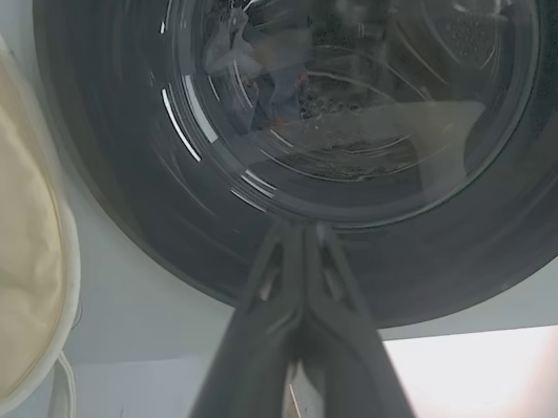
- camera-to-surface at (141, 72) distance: 16.8 inches.
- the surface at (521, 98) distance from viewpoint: 16.1 inches.
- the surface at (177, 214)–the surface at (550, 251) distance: 12.7 inches.
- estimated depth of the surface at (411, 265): 17.9 inches.
